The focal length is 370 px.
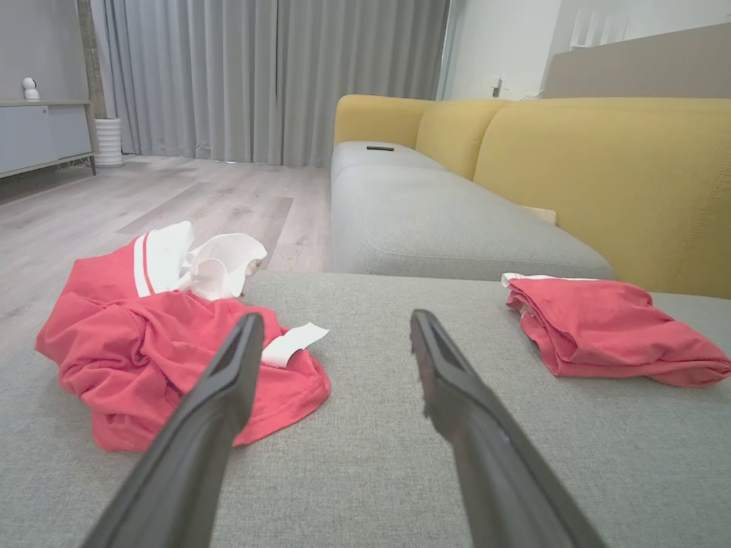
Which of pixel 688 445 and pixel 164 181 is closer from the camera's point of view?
pixel 688 445

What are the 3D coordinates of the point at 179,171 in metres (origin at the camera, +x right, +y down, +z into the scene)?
(-1.524, -0.842, 2.960)

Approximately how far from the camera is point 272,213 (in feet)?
6.870

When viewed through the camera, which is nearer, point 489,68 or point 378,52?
point 489,68

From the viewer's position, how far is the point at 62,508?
188 mm

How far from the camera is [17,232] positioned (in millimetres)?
1487

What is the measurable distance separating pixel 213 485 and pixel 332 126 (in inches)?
154.07

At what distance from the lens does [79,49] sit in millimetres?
2748

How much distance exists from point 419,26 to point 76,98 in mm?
2958

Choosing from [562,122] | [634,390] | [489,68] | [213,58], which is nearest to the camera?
[634,390]

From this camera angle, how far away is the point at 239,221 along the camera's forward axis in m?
1.919

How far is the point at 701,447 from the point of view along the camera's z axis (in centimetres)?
28.2

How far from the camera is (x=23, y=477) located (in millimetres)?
201

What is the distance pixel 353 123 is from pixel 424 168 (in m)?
1.465

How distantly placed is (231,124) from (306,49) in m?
0.981

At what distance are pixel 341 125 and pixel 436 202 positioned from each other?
2165mm

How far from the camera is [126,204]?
2.010m

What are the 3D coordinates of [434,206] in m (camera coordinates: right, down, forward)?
(0.174, -0.171, 0.977)

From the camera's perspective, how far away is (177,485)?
5.4cm

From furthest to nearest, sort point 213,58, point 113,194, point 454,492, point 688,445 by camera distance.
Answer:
1. point 213,58
2. point 113,194
3. point 688,445
4. point 454,492

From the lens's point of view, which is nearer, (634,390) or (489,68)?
(634,390)

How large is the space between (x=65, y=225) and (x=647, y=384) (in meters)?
2.118

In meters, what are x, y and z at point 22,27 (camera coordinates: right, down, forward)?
(-2.212, -1.613, 2.182)
